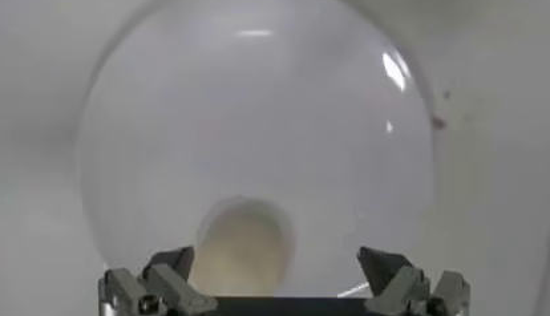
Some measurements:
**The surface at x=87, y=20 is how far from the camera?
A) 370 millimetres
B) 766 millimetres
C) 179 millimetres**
A) 370 millimetres

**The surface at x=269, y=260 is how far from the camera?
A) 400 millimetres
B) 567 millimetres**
A) 400 millimetres

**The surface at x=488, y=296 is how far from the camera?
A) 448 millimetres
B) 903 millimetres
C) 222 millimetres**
A) 448 millimetres

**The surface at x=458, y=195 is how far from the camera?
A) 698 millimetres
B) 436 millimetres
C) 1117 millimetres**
B) 436 millimetres

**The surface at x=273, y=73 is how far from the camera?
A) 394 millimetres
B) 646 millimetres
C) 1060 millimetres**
A) 394 millimetres

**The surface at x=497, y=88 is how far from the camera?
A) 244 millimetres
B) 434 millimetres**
B) 434 millimetres

